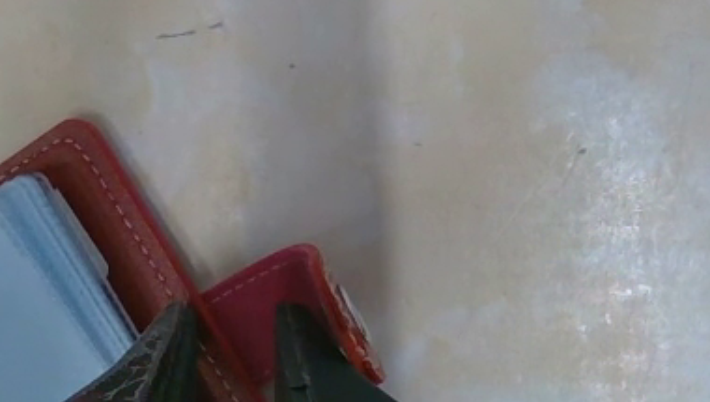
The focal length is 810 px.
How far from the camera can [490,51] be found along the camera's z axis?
0.143m

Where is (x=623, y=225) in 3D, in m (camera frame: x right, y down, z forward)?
(0.046, 0.004, 0.147)

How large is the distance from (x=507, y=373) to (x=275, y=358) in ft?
0.140

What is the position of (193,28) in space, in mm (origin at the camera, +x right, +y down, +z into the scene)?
(-30, -31, 145)

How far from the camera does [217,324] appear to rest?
0.150 metres

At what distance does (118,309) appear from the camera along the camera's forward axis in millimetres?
148

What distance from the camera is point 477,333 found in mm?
152

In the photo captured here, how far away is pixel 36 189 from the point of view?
0.466ft

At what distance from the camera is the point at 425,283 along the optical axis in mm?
151

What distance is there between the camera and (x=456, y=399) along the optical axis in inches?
6.06

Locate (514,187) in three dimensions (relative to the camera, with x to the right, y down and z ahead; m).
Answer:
(0.028, -0.002, 0.147)

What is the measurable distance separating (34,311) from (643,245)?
11.1 cm

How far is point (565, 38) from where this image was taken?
14.2 centimetres

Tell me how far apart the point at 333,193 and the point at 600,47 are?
5.2 centimetres

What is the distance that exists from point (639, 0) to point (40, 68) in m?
0.107

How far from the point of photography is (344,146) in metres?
0.147
